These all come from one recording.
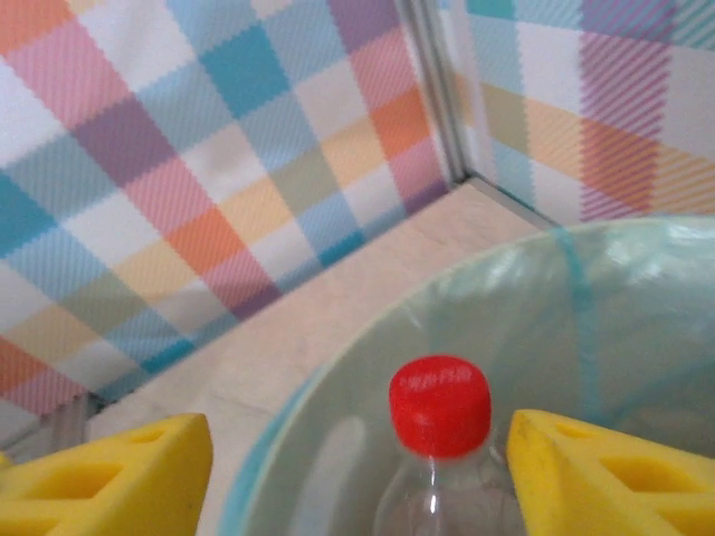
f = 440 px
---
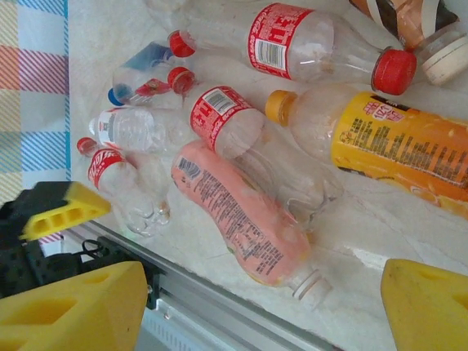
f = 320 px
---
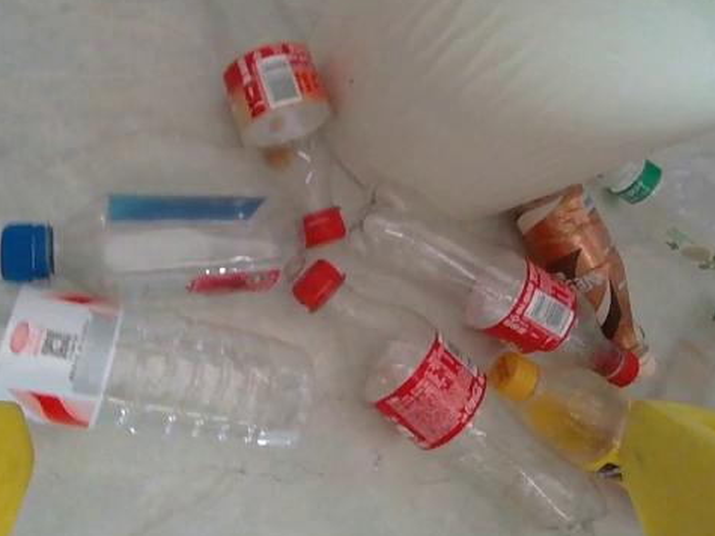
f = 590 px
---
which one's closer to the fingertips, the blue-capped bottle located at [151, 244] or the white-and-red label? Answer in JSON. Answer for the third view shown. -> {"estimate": "white-and-red label"}
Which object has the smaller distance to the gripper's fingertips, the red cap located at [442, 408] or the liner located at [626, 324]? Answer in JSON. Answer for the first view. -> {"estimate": "red cap"}
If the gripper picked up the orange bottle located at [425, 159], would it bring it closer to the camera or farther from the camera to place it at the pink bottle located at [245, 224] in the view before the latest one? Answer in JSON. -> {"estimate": "farther"}
